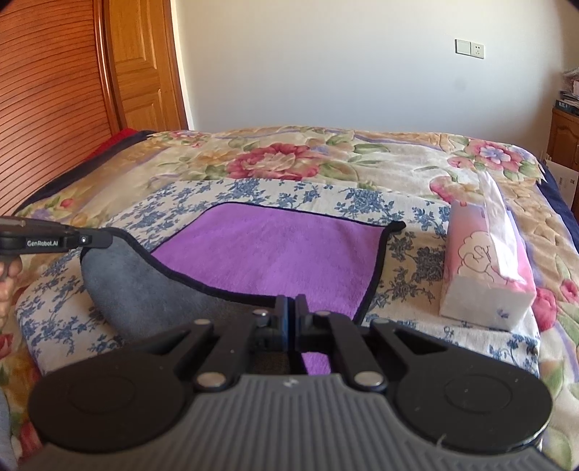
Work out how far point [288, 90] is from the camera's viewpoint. Depth: 1460 millimetres.
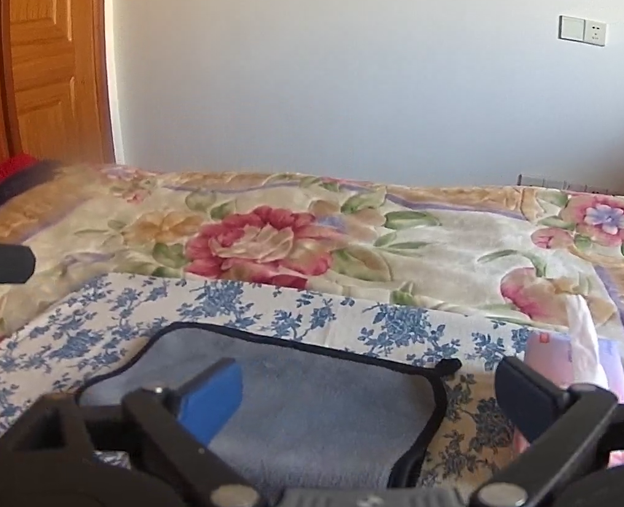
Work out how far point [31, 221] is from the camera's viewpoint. Depth: 758 millimetres.
